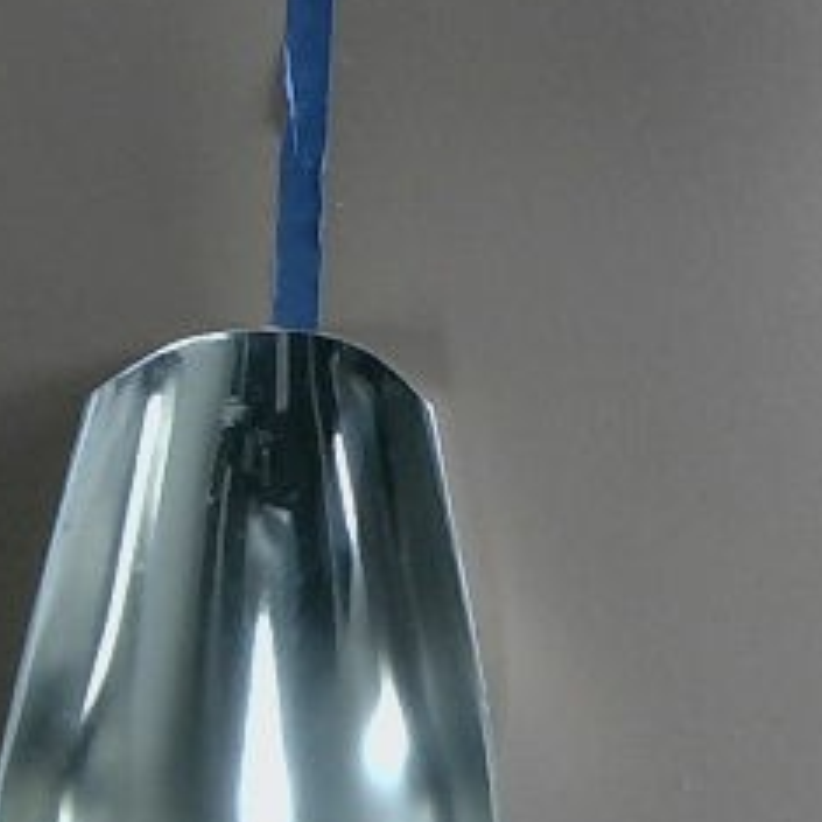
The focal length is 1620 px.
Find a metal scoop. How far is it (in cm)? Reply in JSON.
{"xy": [243, 816], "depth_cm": 32.6}
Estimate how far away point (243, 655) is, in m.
0.328
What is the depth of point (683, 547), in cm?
35.4
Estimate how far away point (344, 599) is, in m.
0.332
